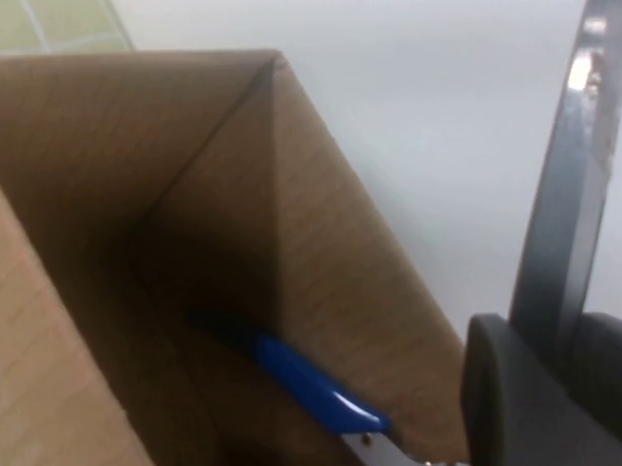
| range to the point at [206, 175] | 232 mm |
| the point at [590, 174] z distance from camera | 107 mm |
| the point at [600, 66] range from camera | 105 mm |
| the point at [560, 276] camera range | 108 mm |
